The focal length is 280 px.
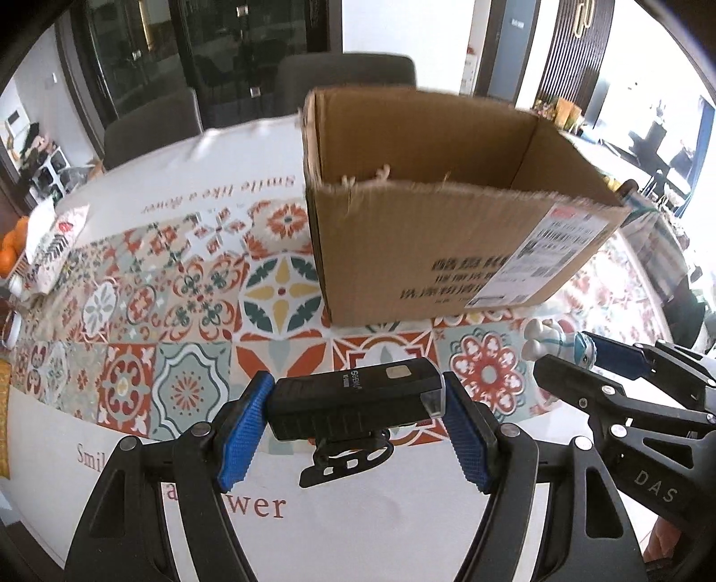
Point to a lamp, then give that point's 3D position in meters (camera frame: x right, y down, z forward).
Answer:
[354, 403], at (0.000, 0.038, 0.101)

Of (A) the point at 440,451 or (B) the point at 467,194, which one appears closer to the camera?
(B) the point at 467,194

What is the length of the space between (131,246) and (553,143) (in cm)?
54.8

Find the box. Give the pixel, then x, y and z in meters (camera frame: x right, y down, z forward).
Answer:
(430,251), at (0.044, -0.031, 0.154)

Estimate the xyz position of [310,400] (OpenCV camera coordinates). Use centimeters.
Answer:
(-1.7, 3.8, 10.3)

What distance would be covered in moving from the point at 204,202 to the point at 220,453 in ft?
1.238

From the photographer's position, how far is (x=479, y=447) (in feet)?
0.229

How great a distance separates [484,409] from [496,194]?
99 millimetres

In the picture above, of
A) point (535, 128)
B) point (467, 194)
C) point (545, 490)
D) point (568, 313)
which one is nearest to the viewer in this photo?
point (467, 194)

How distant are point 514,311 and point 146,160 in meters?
0.766

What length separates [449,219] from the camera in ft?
0.427

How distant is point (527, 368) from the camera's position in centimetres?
22.3

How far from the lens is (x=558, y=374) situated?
106 mm

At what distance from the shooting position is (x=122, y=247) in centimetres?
30.4

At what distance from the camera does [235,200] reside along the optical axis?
0.335m

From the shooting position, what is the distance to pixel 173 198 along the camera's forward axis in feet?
1.147

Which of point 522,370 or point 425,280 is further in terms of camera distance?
point 522,370

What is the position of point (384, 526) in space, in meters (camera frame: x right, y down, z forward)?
(0.023, 0.173, 0.162)

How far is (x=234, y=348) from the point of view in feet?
0.768
